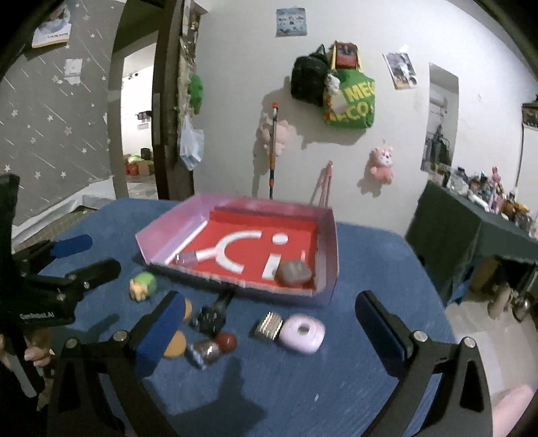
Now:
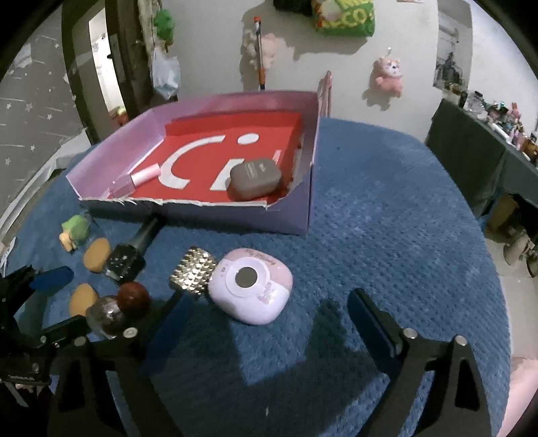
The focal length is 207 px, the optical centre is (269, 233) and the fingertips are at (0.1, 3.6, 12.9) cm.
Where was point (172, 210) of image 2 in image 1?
[248, 290]
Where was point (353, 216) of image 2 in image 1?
[352, 299]
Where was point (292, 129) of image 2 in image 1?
[311, 235]
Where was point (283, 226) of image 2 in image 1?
[314, 304]
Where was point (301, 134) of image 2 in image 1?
[317, 238]
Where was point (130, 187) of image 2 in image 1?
[195, 263]
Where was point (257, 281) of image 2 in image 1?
[309, 331]
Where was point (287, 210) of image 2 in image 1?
[319, 297]
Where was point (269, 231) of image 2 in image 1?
[305, 306]
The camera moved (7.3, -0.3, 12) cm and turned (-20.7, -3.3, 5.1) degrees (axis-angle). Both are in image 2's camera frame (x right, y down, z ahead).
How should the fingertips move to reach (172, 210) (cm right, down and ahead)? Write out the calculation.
Same point in image 1: (248, 290)
Lens distortion: too large to triangulate
Estimated depth ≈ 16.4 cm
Right of the camera ≈ -8.4 cm
Down from the camera ≈ -2.0 cm
Offset = (right, down, depth) - fingertips = (-8.4, -2.0, 16.4) - (0.1, 3.6, 12.9) = (-8.5, -5.6, 3.5) cm
If I closed now, would that point be between the fingertips? no
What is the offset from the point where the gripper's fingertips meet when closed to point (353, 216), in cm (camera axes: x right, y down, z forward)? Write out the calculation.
Same point in image 1: (352, 299)
Lens distortion: too large to triangulate
Estimated depth ≈ 17.8 cm
Right of the camera ≈ 7.7 cm
Down from the camera ≈ -1.5 cm
Offset = (right, down, depth) - fingertips = (7.7, -1.5, 17.8) - (0.1, 3.6, 12.9) = (7.6, -5.1, 4.9) cm
If I closed now, would that point be between the fingertips? no
